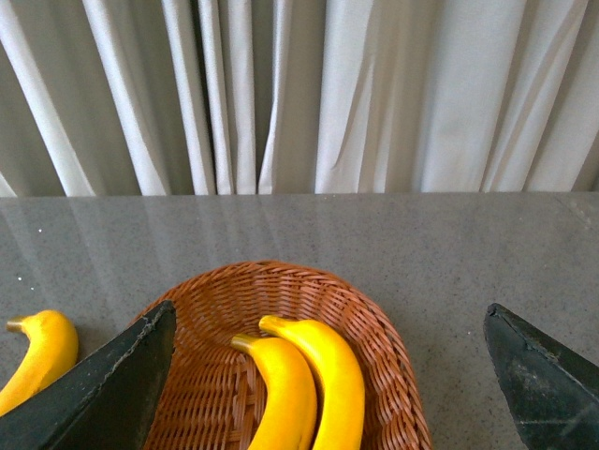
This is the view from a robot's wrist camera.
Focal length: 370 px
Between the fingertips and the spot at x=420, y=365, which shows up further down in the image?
the spot at x=420, y=365

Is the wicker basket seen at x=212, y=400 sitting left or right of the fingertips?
left

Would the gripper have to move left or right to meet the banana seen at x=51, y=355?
left

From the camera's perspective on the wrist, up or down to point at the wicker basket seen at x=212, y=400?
down

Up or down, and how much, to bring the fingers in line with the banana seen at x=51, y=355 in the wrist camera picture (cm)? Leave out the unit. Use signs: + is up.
-19.6

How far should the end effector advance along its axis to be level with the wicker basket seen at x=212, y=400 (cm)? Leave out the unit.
12.7

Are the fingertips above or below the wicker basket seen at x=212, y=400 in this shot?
above

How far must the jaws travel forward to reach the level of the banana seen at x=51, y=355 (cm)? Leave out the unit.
15.5

